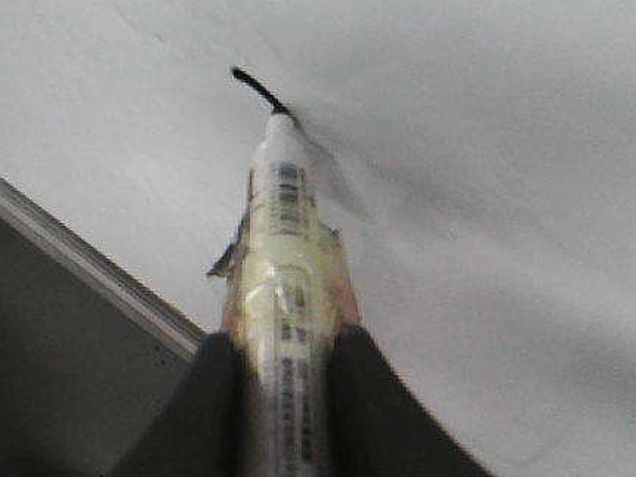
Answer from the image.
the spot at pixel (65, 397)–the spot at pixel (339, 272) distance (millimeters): 1107
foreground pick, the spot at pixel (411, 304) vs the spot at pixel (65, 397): spot at pixel (411, 304)
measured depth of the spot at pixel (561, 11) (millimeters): 122
